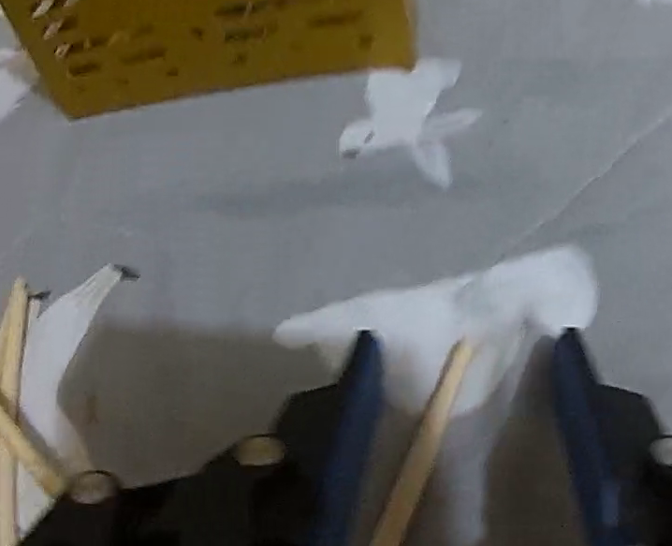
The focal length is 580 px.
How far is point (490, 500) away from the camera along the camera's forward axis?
0.113 m

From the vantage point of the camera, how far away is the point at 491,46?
0.178m

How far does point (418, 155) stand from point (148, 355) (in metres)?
0.095

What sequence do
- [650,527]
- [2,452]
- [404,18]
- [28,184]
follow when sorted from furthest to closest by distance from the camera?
[28,184] → [404,18] → [2,452] → [650,527]

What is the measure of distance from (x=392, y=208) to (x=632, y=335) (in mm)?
71

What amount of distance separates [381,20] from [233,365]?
0.114 meters

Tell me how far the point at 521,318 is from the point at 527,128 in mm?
61

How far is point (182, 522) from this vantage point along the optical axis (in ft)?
0.216

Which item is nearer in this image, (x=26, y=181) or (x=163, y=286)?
(x=163, y=286)

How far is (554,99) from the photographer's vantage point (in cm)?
16.0

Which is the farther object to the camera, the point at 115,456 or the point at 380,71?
the point at 380,71

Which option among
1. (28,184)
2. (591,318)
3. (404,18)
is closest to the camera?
(591,318)

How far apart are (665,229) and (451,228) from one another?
57mm

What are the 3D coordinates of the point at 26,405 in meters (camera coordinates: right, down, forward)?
(-0.095, 0.042, 0.154)

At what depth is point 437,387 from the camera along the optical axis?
0.421 feet

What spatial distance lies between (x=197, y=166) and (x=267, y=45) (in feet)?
0.153

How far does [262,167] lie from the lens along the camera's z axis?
0.176 metres

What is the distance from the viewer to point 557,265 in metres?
0.134

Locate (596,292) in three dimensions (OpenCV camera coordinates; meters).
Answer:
(0.062, 0.006, 0.128)

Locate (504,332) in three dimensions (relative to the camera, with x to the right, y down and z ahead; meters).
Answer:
(0.039, 0.014, 0.130)

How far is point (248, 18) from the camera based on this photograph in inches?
6.90

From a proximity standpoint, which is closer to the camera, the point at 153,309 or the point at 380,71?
the point at 153,309

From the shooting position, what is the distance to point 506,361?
0.127 metres
